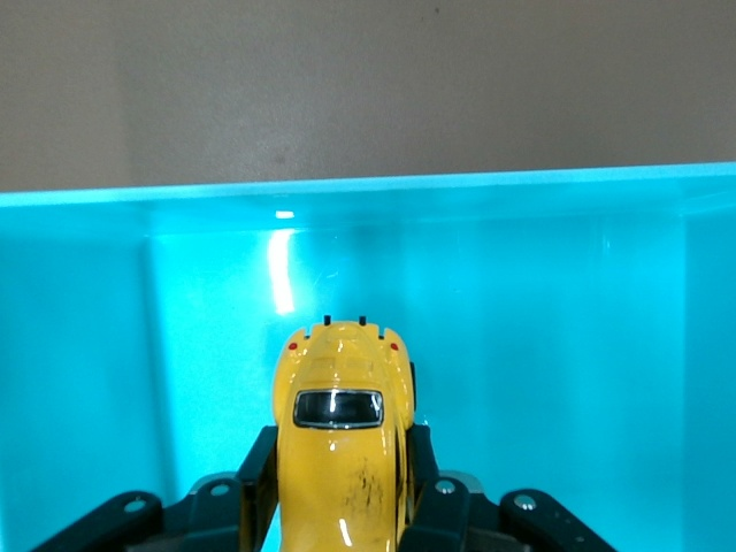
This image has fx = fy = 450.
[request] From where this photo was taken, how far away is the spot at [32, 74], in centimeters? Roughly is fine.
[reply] 23 centimeters
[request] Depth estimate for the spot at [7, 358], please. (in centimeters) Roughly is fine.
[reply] 15 centimeters
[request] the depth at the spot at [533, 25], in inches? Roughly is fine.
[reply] 9 inches
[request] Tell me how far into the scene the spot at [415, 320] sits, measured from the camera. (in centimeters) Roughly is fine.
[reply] 24 centimeters
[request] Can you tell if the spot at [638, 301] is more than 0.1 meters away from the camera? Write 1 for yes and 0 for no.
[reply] 1
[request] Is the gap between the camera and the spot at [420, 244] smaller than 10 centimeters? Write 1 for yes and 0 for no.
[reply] 0
